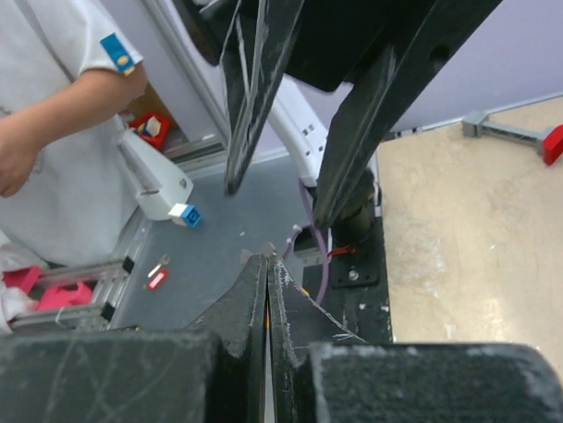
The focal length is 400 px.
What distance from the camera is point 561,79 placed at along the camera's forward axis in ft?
2.356

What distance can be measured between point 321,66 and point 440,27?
58 mm

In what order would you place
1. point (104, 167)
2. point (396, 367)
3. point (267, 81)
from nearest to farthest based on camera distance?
point (396, 367) < point (267, 81) < point (104, 167)

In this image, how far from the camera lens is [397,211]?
65.8cm

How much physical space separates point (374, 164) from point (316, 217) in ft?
2.003

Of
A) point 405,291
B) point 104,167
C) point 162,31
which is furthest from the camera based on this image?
point 104,167

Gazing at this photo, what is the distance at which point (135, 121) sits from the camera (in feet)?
4.106

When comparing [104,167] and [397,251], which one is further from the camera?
[104,167]

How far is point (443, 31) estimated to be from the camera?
14.7cm

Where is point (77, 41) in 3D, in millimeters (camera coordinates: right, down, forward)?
(-326, -271, 628)

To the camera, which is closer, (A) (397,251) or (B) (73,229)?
(A) (397,251)

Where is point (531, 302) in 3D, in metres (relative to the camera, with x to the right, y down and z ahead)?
(0.297, 0.108, 0.480)

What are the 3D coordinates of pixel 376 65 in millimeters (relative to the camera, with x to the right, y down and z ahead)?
(40, -61, 169)

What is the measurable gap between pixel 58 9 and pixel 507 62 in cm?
75.0

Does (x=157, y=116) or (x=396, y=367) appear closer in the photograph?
(x=396, y=367)

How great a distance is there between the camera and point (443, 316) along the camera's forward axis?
0.510 m

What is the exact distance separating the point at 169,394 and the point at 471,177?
27.17 inches

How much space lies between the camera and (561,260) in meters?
0.499

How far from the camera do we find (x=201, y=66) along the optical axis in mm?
761

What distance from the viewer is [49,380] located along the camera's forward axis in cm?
3.1

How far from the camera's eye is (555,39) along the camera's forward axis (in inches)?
26.48

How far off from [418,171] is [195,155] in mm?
667

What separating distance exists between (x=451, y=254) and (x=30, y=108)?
25.40 inches
